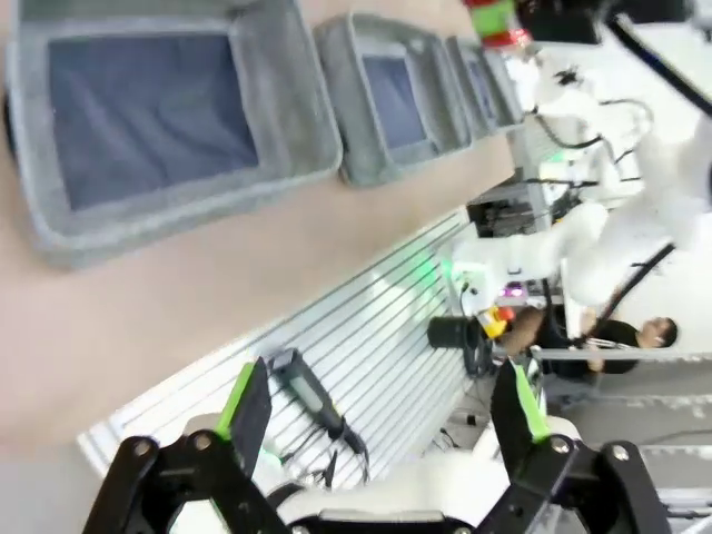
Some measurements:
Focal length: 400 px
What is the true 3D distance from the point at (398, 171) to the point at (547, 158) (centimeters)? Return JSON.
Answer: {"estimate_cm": 167.0}
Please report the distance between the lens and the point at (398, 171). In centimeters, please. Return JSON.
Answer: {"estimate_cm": 49.0}
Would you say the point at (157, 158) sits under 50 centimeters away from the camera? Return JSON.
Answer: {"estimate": true}
